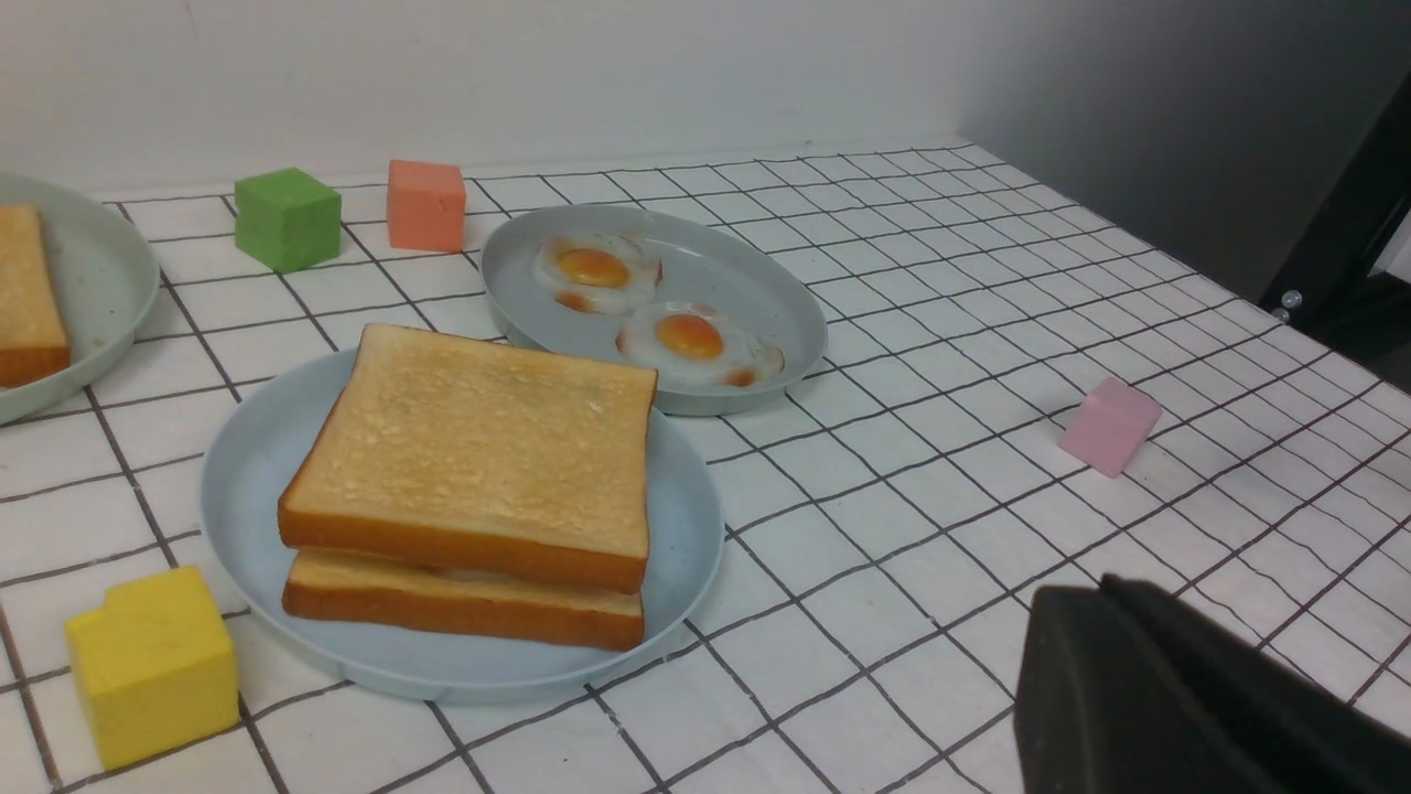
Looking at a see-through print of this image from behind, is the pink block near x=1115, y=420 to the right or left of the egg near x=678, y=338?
left
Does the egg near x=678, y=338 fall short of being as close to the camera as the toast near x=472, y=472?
yes
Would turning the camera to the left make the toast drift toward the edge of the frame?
no
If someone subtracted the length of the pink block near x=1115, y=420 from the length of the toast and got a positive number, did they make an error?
no
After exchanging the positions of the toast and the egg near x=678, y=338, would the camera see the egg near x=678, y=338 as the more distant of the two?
no
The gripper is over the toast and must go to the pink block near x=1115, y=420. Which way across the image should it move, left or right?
right
